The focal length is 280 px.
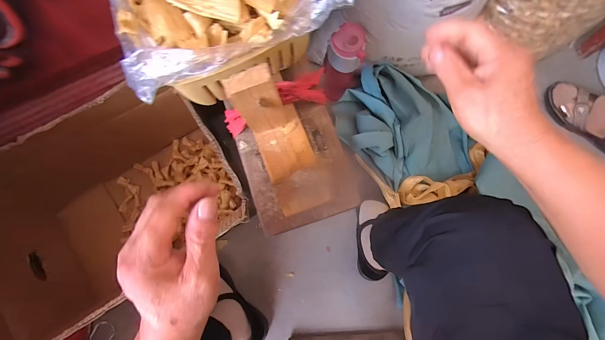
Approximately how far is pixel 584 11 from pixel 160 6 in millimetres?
794

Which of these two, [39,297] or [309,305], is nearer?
[39,297]

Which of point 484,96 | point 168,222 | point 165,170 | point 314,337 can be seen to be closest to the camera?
point 168,222

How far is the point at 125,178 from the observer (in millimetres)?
683

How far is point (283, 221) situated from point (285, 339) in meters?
0.444

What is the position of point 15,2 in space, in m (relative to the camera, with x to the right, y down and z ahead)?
(-0.318, -0.186, 0.308)

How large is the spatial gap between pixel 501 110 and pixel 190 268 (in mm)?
273

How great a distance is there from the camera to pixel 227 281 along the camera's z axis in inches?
24.50

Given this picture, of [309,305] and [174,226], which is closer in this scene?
[174,226]

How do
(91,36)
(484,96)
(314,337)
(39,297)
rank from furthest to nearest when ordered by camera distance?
(314,337) → (39,297) → (91,36) → (484,96)

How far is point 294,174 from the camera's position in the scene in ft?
1.037

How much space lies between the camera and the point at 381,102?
0.660 metres

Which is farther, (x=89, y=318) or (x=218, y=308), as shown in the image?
(x=218, y=308)

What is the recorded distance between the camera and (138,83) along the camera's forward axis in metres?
0.265

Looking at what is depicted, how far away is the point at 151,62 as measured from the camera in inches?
9.79

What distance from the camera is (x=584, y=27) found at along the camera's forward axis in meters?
0.627

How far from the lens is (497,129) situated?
236mm

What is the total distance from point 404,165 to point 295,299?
1.361 feet

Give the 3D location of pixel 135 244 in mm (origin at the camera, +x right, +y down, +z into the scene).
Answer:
(-117, 52, 195)

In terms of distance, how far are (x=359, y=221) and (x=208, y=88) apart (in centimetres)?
45.3

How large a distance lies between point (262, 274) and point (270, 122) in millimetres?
475

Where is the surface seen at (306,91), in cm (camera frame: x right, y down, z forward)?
(0.5, -10.0, 35.5)

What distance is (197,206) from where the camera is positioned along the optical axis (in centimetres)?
20.8
